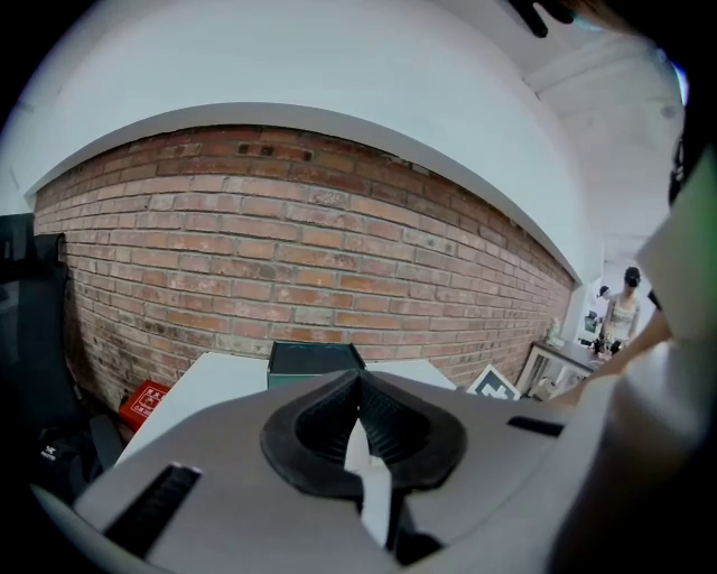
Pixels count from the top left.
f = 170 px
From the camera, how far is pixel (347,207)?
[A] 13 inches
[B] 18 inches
B
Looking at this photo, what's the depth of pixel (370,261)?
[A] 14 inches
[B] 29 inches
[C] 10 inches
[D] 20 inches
D
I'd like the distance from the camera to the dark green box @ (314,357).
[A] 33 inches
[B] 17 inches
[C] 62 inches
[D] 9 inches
B
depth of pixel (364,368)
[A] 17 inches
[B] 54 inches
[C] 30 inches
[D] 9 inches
A
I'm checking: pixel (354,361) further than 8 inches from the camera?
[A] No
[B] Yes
B
